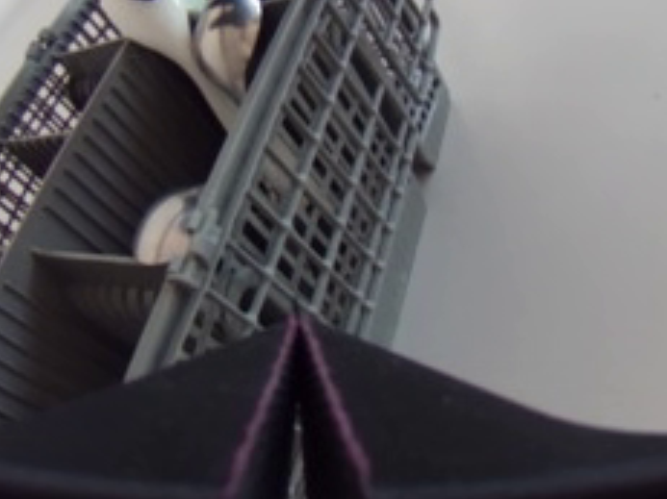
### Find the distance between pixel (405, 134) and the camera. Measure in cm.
Approx. 25.4 centimetres

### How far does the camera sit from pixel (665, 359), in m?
Approx. 0.198 metres

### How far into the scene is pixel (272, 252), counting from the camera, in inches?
Approx. 7.4 inches

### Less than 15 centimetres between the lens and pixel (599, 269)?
No

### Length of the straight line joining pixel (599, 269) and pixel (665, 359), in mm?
Approx. 43 millimetres

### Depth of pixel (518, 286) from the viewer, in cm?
Approx. 23.8 centimetres

